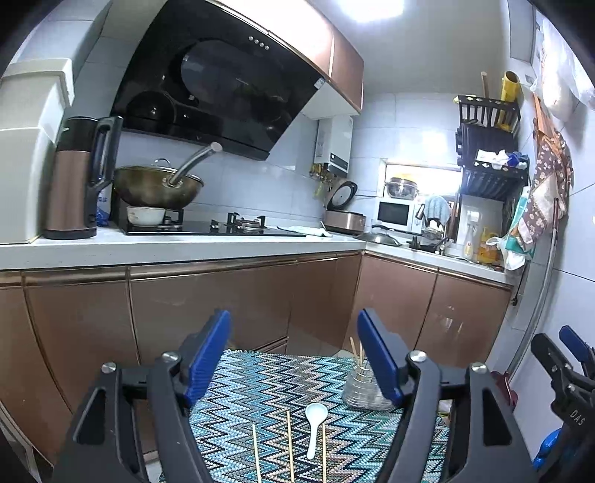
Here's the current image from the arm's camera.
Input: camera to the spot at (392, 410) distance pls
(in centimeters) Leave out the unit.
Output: 43.0
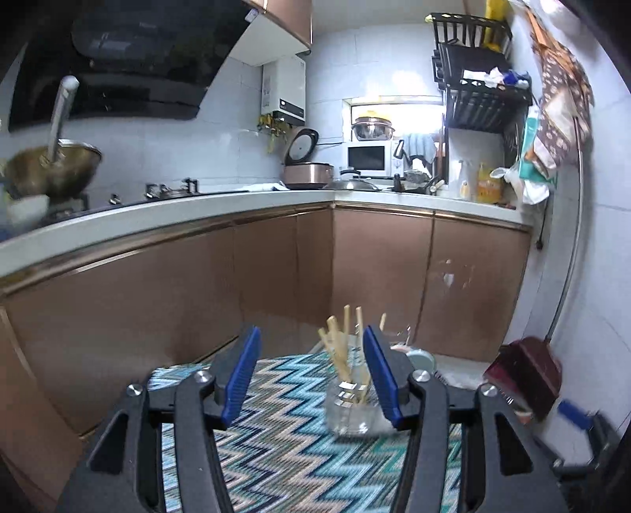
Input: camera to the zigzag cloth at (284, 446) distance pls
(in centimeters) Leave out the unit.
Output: 28.8
